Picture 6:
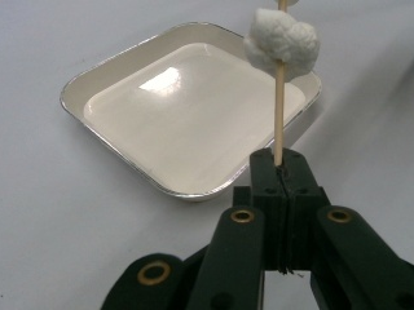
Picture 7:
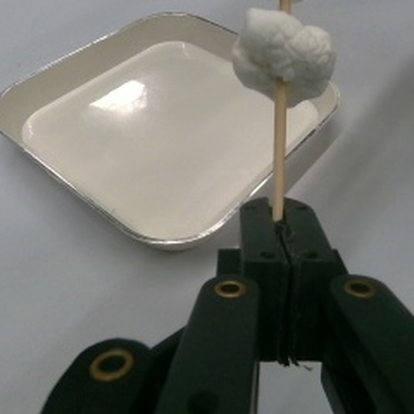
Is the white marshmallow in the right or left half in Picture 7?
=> right
